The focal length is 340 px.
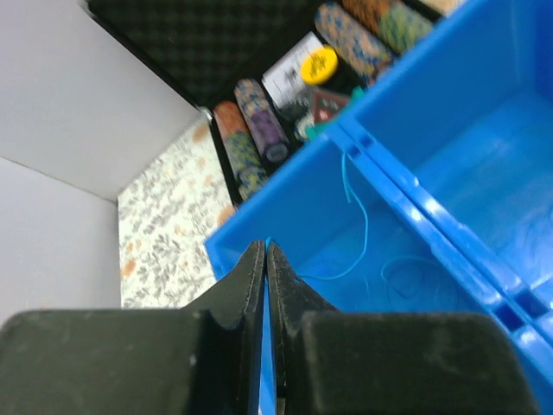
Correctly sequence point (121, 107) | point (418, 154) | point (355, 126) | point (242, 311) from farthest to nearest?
point (121, 107)
point (418, 154)
point (355, 126)
point (242, 311)

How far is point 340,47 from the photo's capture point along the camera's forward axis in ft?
1.29

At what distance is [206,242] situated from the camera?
296 millimetres

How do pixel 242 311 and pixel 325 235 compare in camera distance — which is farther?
pixel 325 235

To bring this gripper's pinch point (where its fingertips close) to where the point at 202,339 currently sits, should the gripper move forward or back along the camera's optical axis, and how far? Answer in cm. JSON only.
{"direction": "back", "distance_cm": 11.7}

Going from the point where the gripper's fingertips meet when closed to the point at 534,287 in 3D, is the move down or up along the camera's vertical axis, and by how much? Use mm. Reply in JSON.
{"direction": "down", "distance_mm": 36}

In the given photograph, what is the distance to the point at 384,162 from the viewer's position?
21.9 centimetres

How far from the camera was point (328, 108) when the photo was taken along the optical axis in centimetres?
39.5

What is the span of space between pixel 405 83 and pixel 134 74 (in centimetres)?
43.0

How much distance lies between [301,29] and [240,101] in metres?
0.13

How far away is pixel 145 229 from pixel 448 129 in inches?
18.82

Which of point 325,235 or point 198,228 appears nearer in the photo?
point 325,235

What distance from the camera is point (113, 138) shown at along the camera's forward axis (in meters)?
0.59

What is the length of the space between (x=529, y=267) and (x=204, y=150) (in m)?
0.46

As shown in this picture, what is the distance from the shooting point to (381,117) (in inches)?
10.14

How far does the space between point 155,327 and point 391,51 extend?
399 millimetres

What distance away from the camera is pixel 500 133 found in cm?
28.7

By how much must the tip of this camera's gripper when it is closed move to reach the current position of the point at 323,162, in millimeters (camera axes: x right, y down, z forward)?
(44, -56, 117)

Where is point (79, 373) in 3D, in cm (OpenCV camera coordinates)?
(-1.7, 1.5, 3.0)

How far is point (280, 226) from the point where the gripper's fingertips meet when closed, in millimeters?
154

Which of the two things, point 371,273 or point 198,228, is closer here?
point 371,273

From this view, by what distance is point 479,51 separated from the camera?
246mm

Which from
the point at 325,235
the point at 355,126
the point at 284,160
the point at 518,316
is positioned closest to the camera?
the point at 518,316

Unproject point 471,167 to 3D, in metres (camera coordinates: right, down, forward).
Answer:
(0.175, -0.038, 0.292)

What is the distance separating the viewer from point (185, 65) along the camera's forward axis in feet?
1.57

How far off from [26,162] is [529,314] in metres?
0.69

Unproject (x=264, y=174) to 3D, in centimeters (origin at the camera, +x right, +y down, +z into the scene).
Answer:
(-0.6, -4.3, 40.4)
